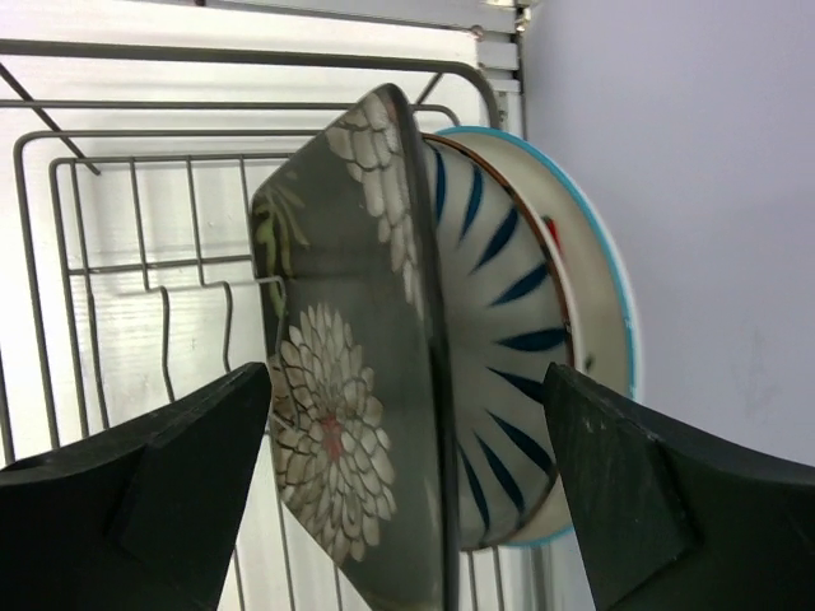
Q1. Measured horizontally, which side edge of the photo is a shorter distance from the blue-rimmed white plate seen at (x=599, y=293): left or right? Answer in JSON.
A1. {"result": "right"}

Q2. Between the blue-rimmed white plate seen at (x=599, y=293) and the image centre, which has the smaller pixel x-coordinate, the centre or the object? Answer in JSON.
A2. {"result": "the centre"}

